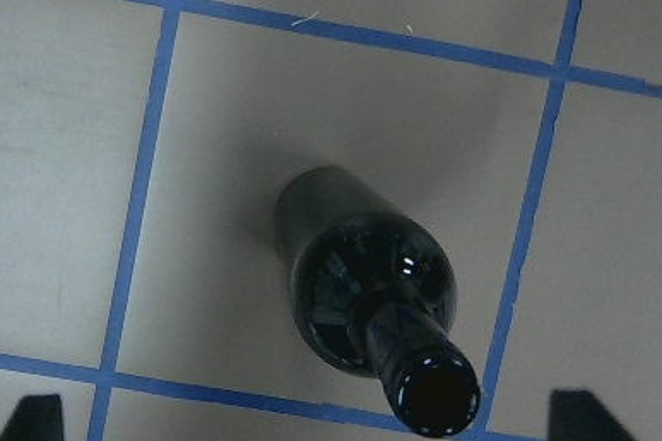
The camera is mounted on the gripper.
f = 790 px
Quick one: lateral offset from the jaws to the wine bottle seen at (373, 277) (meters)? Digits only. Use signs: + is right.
+0.042
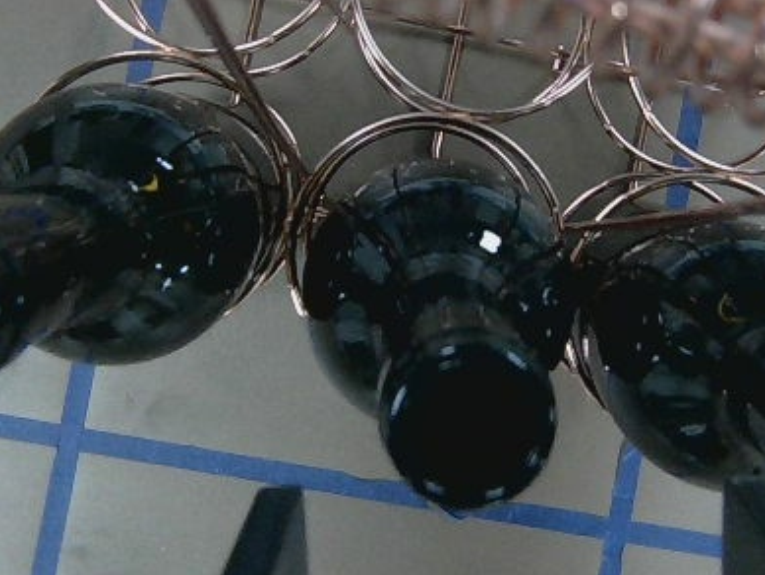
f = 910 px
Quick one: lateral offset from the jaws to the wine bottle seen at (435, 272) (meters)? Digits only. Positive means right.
-0.014
